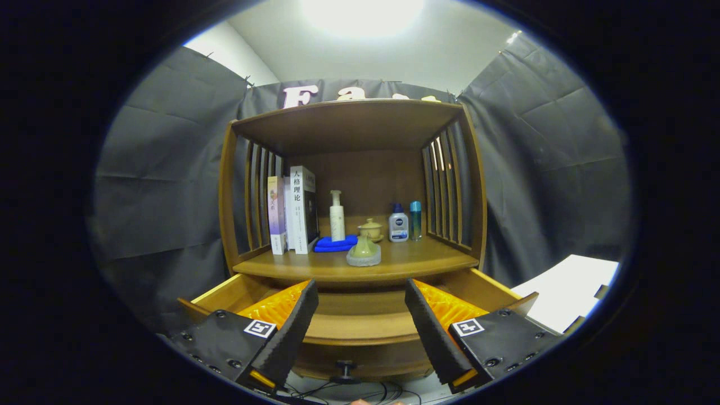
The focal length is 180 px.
Say the depth of pixel (473, 94). Roughly is fine. -> about 110cm
Say the depth of pixel (498, 186). Roughly is fine. -> about 90cm
Say the depth of pixel (421, 148). Roughly is fine. -> about 62cm
Say the depth of pixel (341, 179). Roughly is fine. -> about 65cm
Say the depth of pixel (346, 87). Roughly is fine. -> about 120cm
Say the depth of pixel (295, 94). Roughly is fine. -> about 110cm
Distance between pixel (473, 94) and pixel (421, 148) please
Roughly is fine. -> about 130cm
Does pixel (420, 329) lie beyond 6cm of the camera? True or false? -> true
